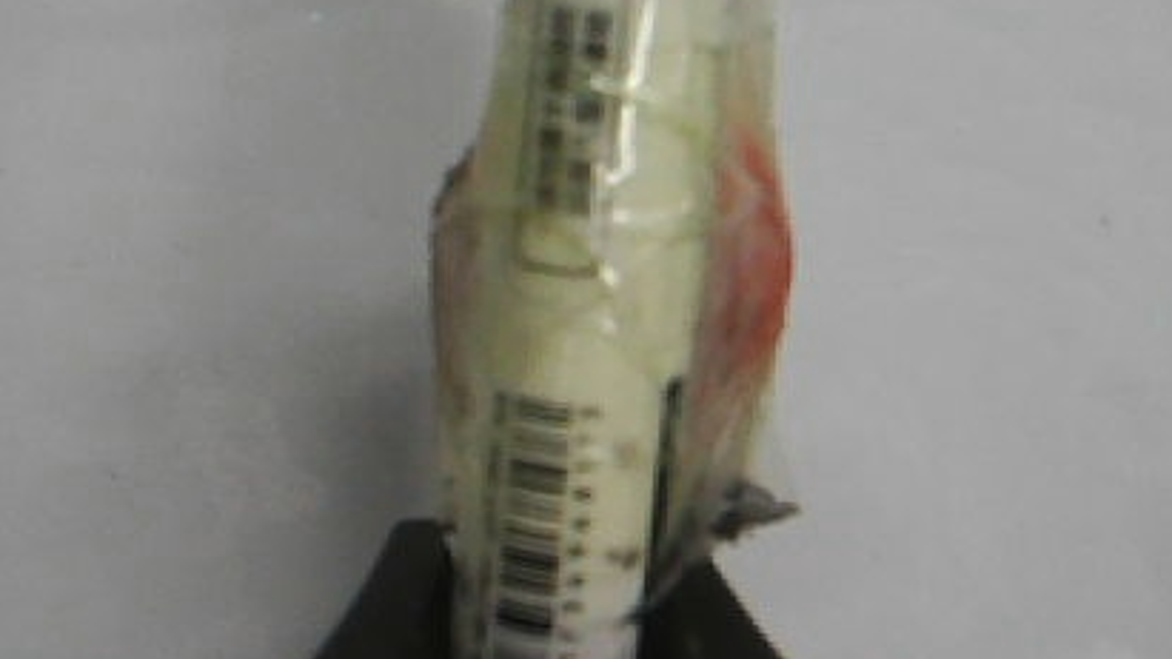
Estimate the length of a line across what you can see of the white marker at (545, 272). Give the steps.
Actual size ≈ 1.8 cm
Opposite edges: (438, 259), (701, 292)
Apparent size = √((701 − 438)² + (292 − 259)²) = 265 px
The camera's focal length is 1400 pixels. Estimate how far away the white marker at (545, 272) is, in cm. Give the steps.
Distance from the camera = focal length × actual size ÷ apparent size = 1400 × 1.8 ÷ 265 = 9.5 cm
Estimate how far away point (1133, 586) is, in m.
0.198
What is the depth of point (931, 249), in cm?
17.5
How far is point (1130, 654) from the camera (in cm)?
20.2
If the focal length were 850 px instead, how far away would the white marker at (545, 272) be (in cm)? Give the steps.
Distance from the camera = focal length × actual size ÷ apparent size = 850 × 1.8 ÷ 265 = 5.8 cm
